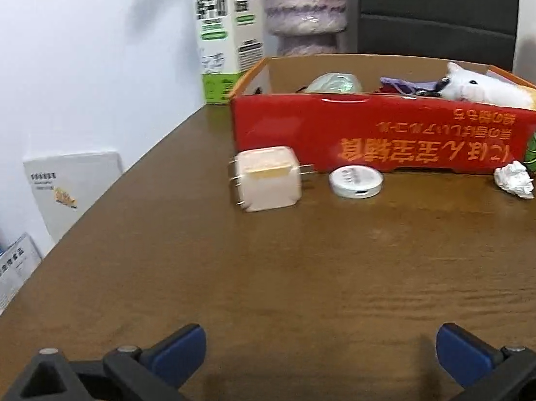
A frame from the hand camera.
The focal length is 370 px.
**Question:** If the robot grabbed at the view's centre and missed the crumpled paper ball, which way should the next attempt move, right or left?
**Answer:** right

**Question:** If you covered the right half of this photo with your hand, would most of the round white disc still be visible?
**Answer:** no

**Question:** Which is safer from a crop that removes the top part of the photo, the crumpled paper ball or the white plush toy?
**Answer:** the crumpled paper ball

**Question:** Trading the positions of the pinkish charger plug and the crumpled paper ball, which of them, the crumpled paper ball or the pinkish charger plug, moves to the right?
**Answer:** the pinkish charger plug

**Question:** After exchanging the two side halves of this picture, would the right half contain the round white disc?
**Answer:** no

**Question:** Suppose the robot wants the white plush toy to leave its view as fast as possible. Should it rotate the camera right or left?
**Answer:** left

